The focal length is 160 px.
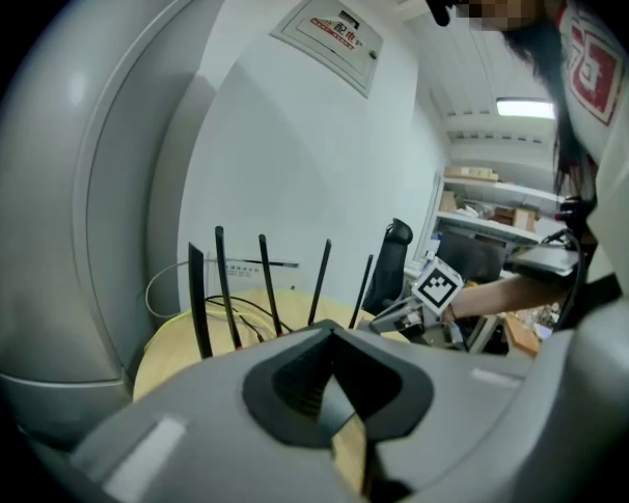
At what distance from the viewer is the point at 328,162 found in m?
0.517

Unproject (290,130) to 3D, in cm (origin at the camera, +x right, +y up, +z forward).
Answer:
(-8.0, 38.1, 41.9)

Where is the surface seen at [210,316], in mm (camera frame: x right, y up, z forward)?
(-234, -145, 300)

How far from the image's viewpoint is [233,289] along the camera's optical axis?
47.2 cm

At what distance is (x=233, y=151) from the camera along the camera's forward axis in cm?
36.9

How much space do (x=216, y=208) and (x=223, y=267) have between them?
0.307 m

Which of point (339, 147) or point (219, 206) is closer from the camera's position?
point (219, 206)

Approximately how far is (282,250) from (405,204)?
1.230m

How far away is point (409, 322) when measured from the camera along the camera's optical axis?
0.823 feet

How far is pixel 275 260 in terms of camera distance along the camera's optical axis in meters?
0.535

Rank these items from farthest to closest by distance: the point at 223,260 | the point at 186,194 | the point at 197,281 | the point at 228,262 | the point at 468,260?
the point at 468,260 > the point at 228,262 > the point at 186,194 > the point at 223,260 > the point at 197,281

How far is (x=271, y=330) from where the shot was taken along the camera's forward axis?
1.029 ft

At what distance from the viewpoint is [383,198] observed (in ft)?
2.332

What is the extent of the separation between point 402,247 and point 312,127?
1.011 meters

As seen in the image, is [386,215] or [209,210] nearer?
[209,210]

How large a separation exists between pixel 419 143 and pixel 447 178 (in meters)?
0.535

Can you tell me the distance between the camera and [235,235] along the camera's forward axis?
0.445 metres

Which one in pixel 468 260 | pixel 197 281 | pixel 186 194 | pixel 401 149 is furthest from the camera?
pixel 468 260

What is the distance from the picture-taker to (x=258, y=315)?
363 millimetres

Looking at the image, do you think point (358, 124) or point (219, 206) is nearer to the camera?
point (219, 206)

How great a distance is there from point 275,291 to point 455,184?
78.53 inches

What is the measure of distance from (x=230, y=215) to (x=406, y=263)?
1.644m

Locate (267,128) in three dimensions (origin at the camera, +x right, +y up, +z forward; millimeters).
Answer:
(-143, 366, 387)
